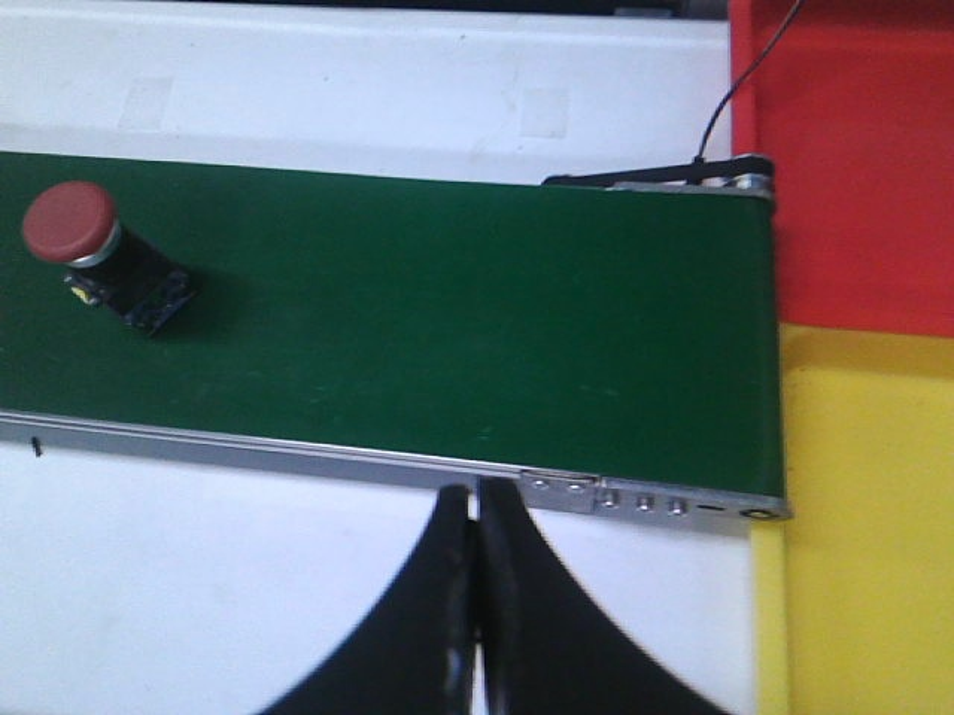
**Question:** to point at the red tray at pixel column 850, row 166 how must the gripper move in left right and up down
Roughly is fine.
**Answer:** Aiming the tool tip at the red tray at pixel column 850, row 166 without moving forward requires 22 cm right and 1 cm up.

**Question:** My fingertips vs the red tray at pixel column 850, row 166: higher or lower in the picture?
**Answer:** The fingertips are lower in the picture.

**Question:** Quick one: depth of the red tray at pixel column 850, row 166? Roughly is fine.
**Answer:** From the viewpoint of this photo, the red tray at pixel column 850, row 166 is 44 cm away.

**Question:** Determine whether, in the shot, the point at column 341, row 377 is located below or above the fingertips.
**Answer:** In the shot, the point at column 341, row 377 is above the fingertips.

